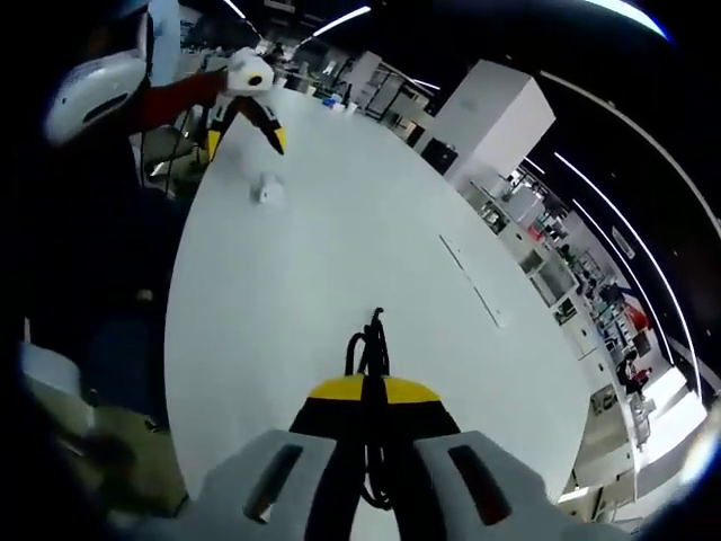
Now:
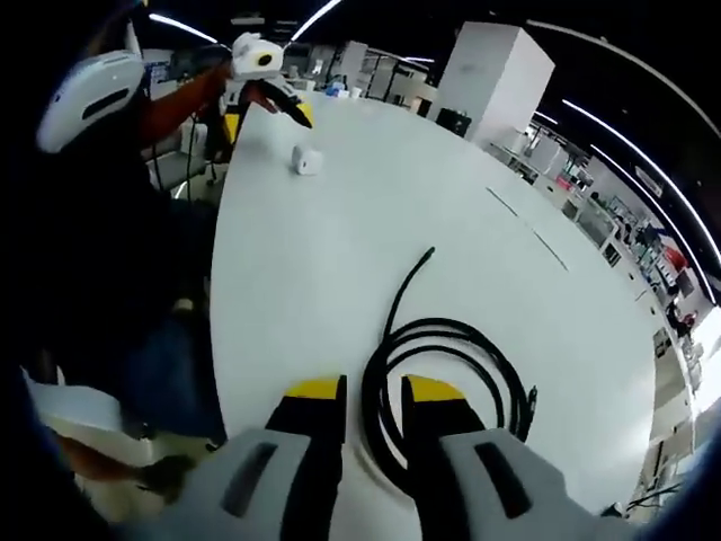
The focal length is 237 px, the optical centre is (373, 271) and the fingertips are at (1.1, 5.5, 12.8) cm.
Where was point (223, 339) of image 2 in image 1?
[175, 338]
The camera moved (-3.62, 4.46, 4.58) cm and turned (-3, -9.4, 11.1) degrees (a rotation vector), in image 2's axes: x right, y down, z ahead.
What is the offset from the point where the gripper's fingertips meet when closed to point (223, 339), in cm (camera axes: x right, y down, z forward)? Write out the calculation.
In image 1: (175, 338)
Lens distortion: too large to triangulate
Estimated depth ≈ 13.5 cm
Right of the camera ≈ -10.4 cm
Down from the camera ≈ 4.8 cm
From the fingertips = (right, down, depth) - fingertips = (-10.4, 4.8, 13.5) - (1.1, 5.5, 12.8) = (-11.5, -0.7, 0.7) cm
Would closing now pinch that exact spot? no
